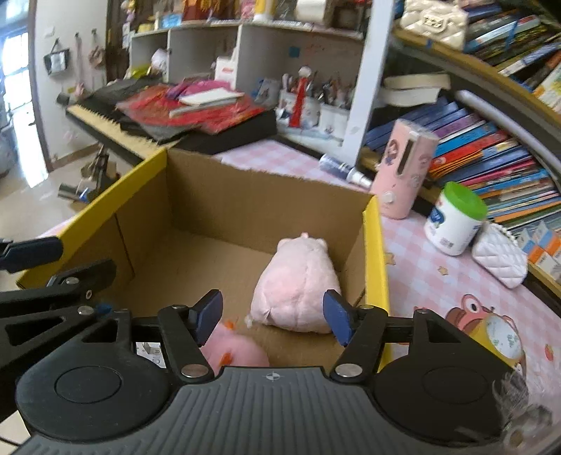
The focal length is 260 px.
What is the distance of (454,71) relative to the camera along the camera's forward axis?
1.223 feet

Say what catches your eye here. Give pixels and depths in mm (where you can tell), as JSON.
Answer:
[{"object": "green-lidded tub", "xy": [454, 221], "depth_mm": 347}, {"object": "yellow-rimmed cardboard box", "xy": [377, 245], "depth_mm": 195}, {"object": "spray bottle", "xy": [345, 172], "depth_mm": 500}, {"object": "white quilted purse", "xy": [500, 254]}, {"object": "pink cylinder", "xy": [403, 168], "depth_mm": 378}, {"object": "pale pink plush pig", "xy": [298, 280], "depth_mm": 216}]

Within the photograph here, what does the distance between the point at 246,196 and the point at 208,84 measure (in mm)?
606

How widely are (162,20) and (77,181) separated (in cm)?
151.7

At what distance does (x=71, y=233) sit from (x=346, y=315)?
0.202 m

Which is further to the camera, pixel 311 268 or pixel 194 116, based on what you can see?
pixel 194 116

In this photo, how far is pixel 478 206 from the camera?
1.097 ft

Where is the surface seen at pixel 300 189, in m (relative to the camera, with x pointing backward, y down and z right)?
(-0.264, -0.044, 0.030)

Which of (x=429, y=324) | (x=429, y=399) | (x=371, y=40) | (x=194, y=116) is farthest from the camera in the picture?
(x=194, y=116)

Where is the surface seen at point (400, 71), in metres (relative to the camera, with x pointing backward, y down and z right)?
(-0.447, -0.357, 0.286)

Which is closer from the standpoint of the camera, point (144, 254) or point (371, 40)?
point (144, 254)

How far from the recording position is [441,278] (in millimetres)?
338

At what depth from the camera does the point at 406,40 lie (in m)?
0.346

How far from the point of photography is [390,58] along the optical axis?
42.7 cm

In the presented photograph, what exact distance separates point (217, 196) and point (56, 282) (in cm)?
21.7

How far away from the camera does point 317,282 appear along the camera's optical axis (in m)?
0.215

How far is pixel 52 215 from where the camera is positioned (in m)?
1.362

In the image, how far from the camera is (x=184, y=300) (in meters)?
0.264
